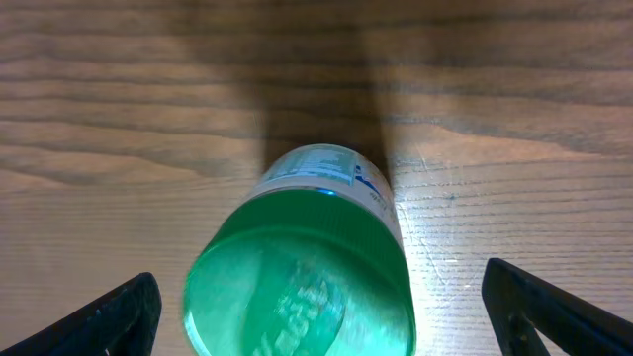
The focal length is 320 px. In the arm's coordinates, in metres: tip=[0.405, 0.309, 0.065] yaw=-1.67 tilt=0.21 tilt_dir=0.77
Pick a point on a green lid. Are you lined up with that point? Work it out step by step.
Green lid: pixel (298, 288)
Going straight down, the gripper lands at: (312, 294)
Offset right in the image ~ -0.001 m
Offset up in the image ~ 0.010 m
Image right, in the arm's axes = (cos(yaw), sin(yaw)) = (cos(-1.67), sin(-1.67)) = (-0.099, -0.995)
Image up, in the arm's axes = (-sin(yaw), cos(yaw)) = (0.995, -0.099)
Move = offset right * image right + offset up * image up = -0.001 * (-0.099, -0.995) + 0.010 * (0.995, -0.099) = (0.010, 0.000) m
Target = tip + move = (0.405, 0.309) + (0.010, 0.000) = (0.415, 0.309) m
Length of the move = sqrt(0.010**2 + 0.000**2) = 0.010 m
Lined up (within 0.02 m)? 0.010 < 0.02, so yes
